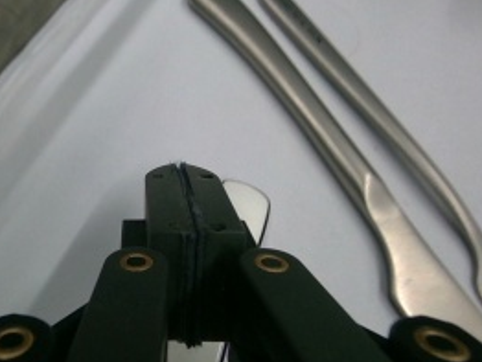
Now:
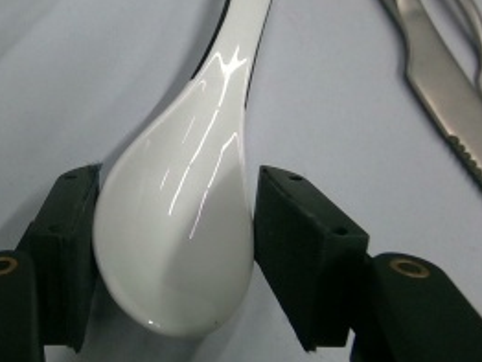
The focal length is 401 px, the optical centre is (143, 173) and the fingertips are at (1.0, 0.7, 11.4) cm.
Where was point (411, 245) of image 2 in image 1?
out of view
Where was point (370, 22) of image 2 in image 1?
[342, 231]
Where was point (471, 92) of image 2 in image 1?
[476, 312]
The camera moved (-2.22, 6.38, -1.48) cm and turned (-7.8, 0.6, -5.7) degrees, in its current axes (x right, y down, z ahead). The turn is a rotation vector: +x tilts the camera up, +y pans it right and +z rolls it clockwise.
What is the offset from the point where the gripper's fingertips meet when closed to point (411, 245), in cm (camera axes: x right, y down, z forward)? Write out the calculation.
Same point in image 1: out of view, so can't triangulate
Depth ≈ 12.3 cm
Right of the camera = (x − centre x) × depth ÷ focal length = (411 − 143) × 12.3 ÷ 401 = 8.2 cm
Down from the camera = (y − centre y) × depth ÷ focal length = (245 − 173) × 12.3 ÷ 401 = 2.2 cm
Offset = (right, down, depth) − fingertips = (8.2, 2.2, 12.3) − (1.0, 0.7, 11.4) = (7.2, 1.5, 0.9) cm
Between the fingers? no
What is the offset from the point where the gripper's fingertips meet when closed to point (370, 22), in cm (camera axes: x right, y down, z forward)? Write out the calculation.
Same point in image 1: (342, 231)
Lens distortion: small
Corrected for the turn = (342, 231) rotated by (7.8, -0.6, 5.7) degrees = (330, 195)
Parallax in y = 195 − 22 = 173 px
Pixels from centre = 195 − 173 = 22 px
Depth = (focal length × move down − pixels from centre × move ahead) ÷ parallax = (401 × 6.38 − 22 × (-1.48)) ÷ 173 = (2558.38 − (-32.56)) ÷ 173 = 2590.94 ÷ 173 = 15.0 cm
Right of the camera = (x − centre x) × depth ÷ focal length = (370 − 143) × 15.0 ÷ 401 = 8.5 cm
Down from the camera = (y − centre y) × depth ÷ focal length = (22 − 173) × 15.0 ÷ 401 = -5.6 cm
Offset = (right, down, depth) − fingertips = (8.5, -5.6, 15.0) − (1.0, 0.7, 11.4) = (7.5, -6.3, 3.6) cm
Between the fingers? no
